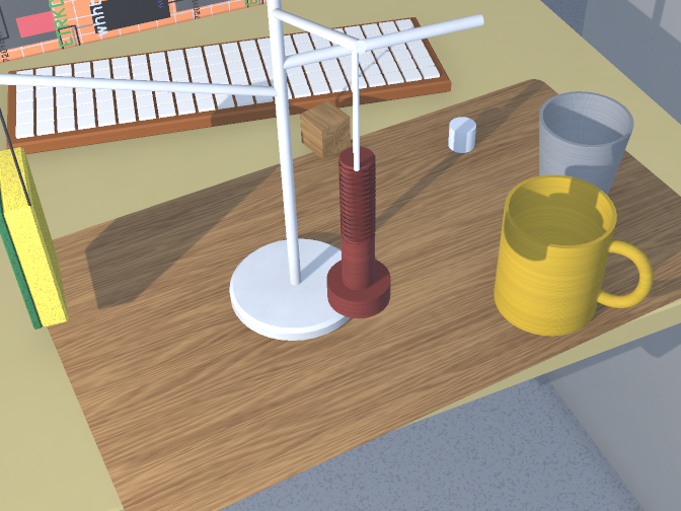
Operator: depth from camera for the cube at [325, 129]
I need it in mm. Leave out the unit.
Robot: 904
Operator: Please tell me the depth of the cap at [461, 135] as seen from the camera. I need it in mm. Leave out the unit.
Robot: 912
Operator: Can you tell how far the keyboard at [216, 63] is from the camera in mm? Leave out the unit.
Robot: 1015
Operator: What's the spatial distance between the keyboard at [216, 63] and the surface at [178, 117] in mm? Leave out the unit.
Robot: 92
